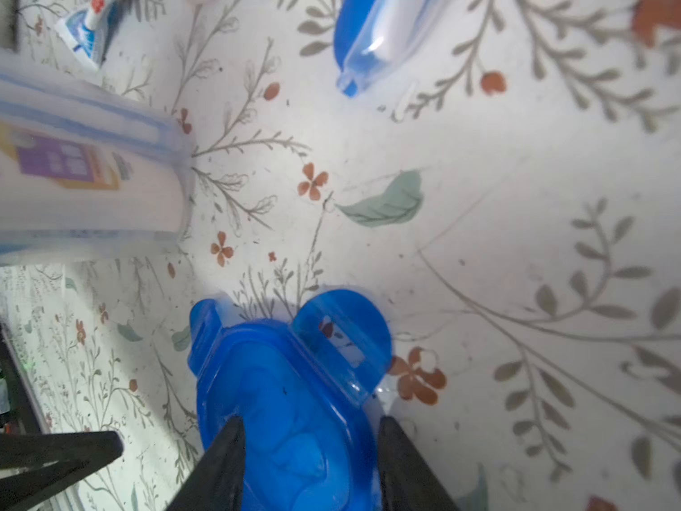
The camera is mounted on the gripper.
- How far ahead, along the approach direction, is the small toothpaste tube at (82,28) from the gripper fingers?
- 14.4 cm more.
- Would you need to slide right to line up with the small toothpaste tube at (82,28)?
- No
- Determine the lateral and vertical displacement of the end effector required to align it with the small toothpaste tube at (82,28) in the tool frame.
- You'd move 13.1 cm left and 12.3 cm up.
